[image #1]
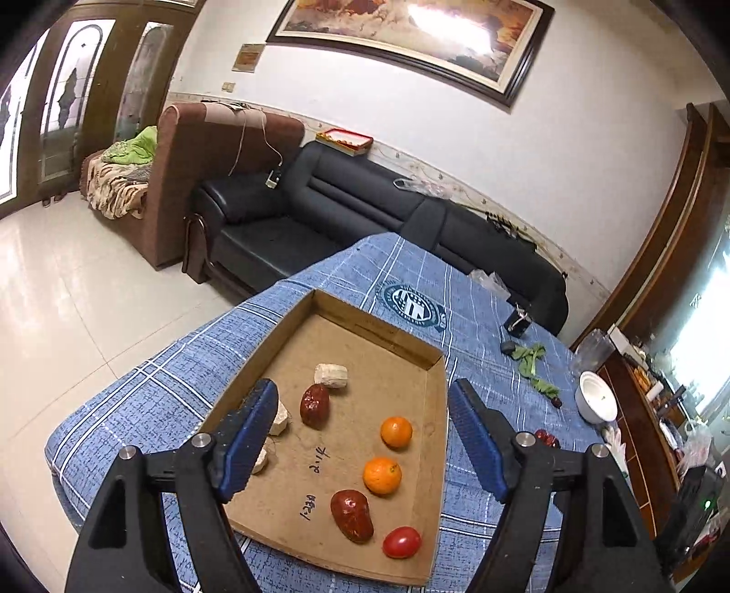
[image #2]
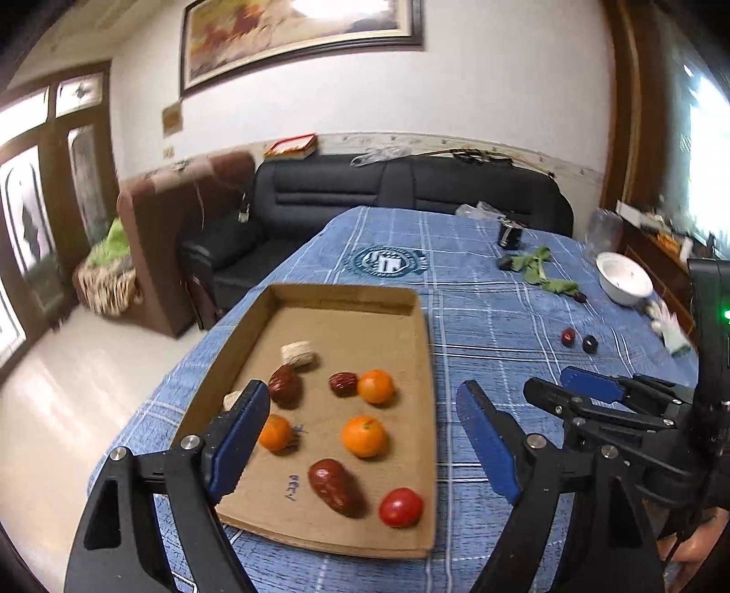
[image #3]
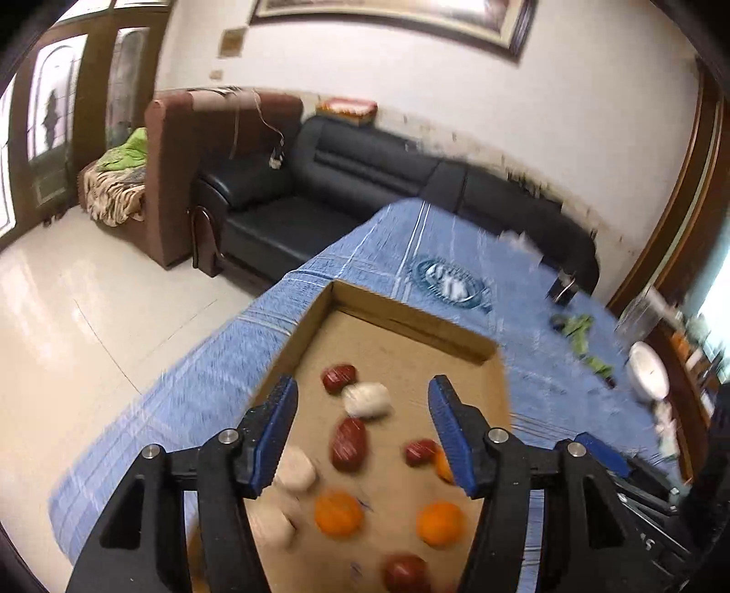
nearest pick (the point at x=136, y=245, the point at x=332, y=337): the point at x=332, y=337
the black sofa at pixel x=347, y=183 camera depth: 1.32m
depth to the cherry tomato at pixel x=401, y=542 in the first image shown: 0.16m
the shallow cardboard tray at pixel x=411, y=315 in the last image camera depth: 0.29m
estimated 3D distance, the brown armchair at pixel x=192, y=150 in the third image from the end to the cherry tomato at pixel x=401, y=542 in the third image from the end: 1.50m
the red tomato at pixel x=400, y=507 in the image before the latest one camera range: 0.15m
